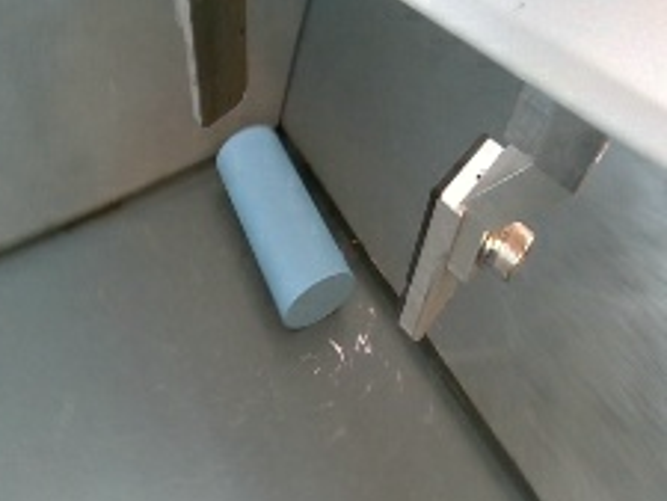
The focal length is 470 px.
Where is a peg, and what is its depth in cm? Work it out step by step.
Position in the image: (283, 223)
Opposite edges: (246, 240), (314, 211)
Span in the image = sqrt((314 - 246)^2 + (240 - 211)^2) = 74 px
Actual span ≈ 4.1 cm
Distance = focal length * actual span / span in the image = 470 * 4.1 / 74 = 26.0 cm
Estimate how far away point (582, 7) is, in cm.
6.1
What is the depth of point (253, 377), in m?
0.243
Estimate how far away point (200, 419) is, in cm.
23.0
